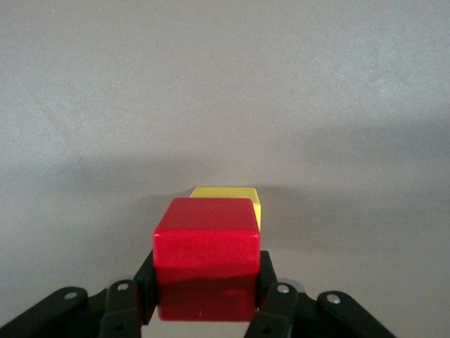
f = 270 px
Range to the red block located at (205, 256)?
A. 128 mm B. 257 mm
A.
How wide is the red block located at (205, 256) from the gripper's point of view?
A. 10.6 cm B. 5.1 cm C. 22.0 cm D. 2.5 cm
B.
